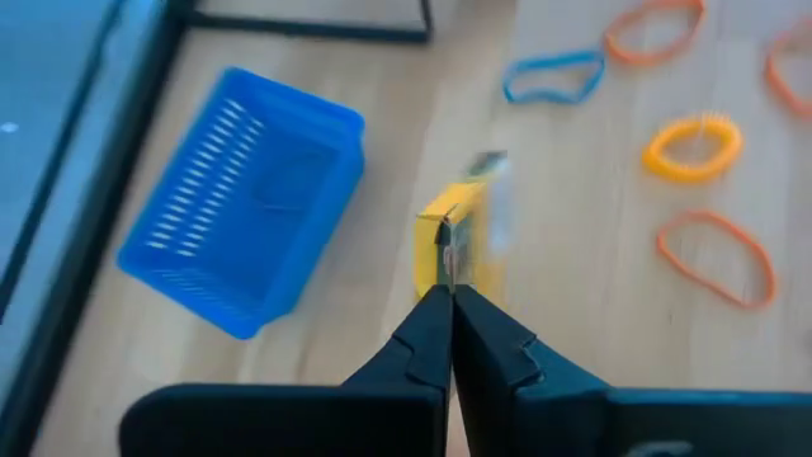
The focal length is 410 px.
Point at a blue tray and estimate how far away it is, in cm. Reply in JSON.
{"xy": [230, 235], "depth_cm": 31.5}
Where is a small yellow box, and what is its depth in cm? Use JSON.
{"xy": [463, 221], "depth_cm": 12.2}
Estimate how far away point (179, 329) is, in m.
0.31
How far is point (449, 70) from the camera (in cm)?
31.6
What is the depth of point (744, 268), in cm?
24.9
